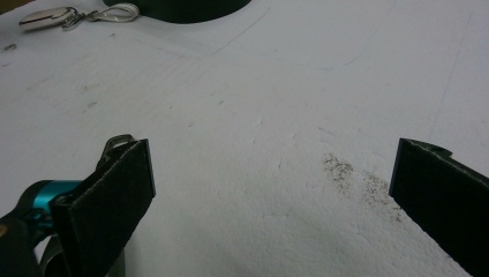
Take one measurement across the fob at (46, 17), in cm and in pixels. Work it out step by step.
Physical size ≈ 8.5 cm
Opposite edges: (18, 24), (75, 12)
Size in pixels = √((75 - 18)² + (24 - 12)²) = 58 px
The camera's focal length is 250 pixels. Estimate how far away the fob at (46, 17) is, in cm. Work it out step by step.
Depth = focal length · physical size / size in pixels = 250 · 8.5 / 58 = 36.6 cm
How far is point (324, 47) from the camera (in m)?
0.241
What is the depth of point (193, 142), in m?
0.187
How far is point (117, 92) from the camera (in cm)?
24.2
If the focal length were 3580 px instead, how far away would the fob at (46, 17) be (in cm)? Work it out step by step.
Depth = focal length · physical size / size in pixels = 3580 · 8.5 / 58 = 524.7 cm
